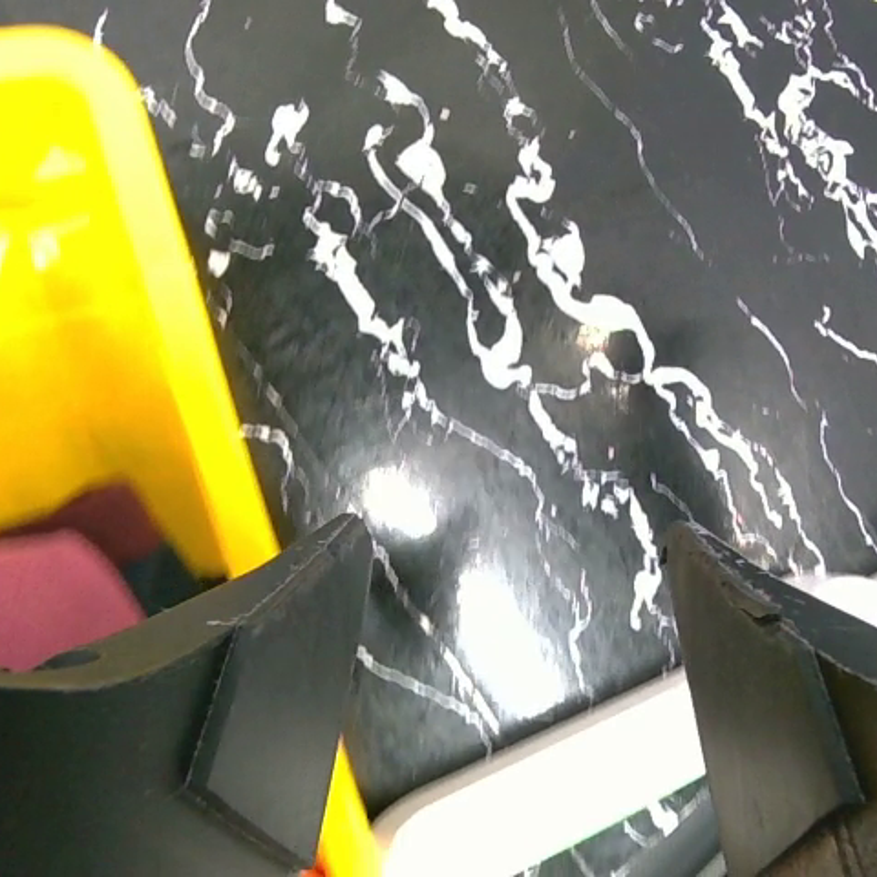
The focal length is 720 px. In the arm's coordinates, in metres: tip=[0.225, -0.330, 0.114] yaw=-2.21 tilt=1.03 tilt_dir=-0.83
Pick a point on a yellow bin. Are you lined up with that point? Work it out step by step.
Yellow bin: pixel (83, 373)
Going straight down, the gripper lands at: (433, 537)
Offset right in the picture ≈ -0.111 m
Offset up in the picture ≈ 0.049 m
Picture right, in the arm's axes = (cos(yaw), sin(yaw)) = (cos(-2.21), sin(-2.21)) = (-0.597, -0.803)
Picture up, in the arm's axes = (-sin(yaw), cos(yaw)) = (0.803, -0.597)
Move = offset right × picture right + offset up × picture up = -0.111 × (-0.597, -0.803) + 0.049 × (0.803, -0.597) = (0.106, 0.060) m
Goal = tip + move = (0.225, -0.330) + (0.106, 0.060) = (0.331, -0.270) m
Length of the move = √(0.106² + 0.060²) = 0.122 m
Lined up (within 0.02 m)? 0.122 ≥ 0.02, so no
